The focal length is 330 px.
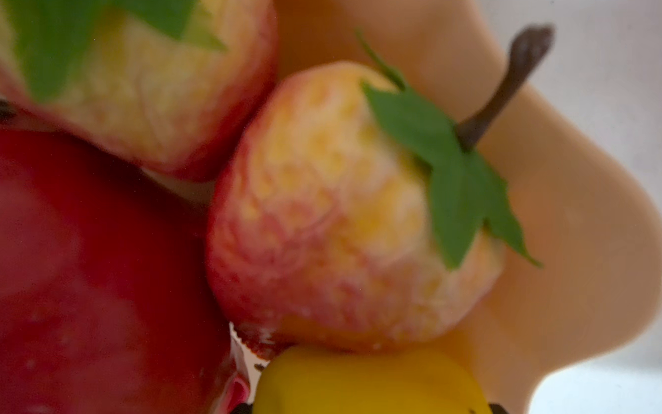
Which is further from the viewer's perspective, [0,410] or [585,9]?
[585,9]

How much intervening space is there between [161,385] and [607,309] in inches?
3.75

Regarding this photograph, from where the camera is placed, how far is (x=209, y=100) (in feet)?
0.21

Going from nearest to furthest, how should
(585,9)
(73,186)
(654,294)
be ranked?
(654,294) < (73,186) < (585,9)

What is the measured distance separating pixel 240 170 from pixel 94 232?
0.102 ft

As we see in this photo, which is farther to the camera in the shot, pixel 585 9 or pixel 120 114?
pixel 585 9

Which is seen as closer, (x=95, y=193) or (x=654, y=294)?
(x=654, y=294)

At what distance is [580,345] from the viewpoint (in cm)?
6.6

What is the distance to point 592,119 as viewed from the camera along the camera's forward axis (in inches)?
4.05

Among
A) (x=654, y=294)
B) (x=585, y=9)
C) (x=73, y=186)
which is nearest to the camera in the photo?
(x=654, y=294)

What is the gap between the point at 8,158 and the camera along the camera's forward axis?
6.9 centimetres

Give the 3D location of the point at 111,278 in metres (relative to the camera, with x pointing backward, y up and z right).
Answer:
(-0.072, -0.014, -0.043)

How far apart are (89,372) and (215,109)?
0.170ft

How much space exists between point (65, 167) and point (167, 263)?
26 mm

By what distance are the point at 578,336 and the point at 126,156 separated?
10.2cm

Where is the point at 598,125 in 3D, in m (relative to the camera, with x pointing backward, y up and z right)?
(-0.103, 0.025, 0.089)

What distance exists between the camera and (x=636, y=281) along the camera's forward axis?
5.4 centimetres

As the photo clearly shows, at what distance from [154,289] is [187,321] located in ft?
0.04

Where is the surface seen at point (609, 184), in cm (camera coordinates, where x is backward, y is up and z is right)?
(-5.2, 0.4, 4.8)

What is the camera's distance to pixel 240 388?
0.359 ft

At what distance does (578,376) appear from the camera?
0.441ft

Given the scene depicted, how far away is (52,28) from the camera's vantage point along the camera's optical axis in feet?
0.19

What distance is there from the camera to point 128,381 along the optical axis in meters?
0.07
